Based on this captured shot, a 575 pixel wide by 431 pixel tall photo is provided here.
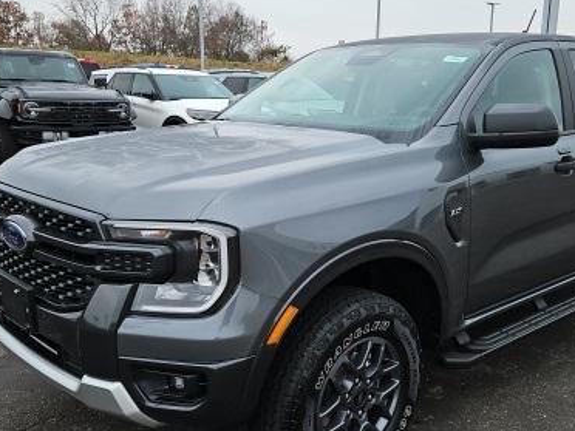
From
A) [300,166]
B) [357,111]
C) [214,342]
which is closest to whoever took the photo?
[214,342]

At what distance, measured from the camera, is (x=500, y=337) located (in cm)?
325

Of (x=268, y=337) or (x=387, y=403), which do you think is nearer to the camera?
(x=268, y=337)

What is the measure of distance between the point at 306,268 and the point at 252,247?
0.74ft

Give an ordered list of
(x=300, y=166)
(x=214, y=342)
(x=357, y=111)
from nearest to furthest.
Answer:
1. (x=214, y=342)
2. (x=300, y=166)
3. (x=357, y=111)

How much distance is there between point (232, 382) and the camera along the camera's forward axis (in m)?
2.24

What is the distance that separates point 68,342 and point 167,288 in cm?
42

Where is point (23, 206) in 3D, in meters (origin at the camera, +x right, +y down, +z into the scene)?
(-0.99, -0.03, 2.76)

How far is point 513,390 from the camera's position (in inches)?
142

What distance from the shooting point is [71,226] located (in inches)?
97.6

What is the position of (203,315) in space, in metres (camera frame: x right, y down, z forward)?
(-0.27, 0.32, 2.25)

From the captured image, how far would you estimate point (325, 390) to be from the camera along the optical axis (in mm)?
2589

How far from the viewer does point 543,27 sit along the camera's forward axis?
16.5m

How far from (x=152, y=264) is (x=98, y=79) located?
12.5 metres

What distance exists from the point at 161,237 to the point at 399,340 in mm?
1066

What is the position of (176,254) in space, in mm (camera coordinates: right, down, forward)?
(-346, 123, 2256)

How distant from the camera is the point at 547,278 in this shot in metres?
3.63

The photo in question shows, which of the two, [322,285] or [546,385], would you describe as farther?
[546,385]

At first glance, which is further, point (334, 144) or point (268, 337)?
point (334, 144)

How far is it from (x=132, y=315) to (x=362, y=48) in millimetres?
2270

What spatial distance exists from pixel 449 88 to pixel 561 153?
2.58ft

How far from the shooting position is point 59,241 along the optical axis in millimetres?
2479

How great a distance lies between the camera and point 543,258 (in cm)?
351
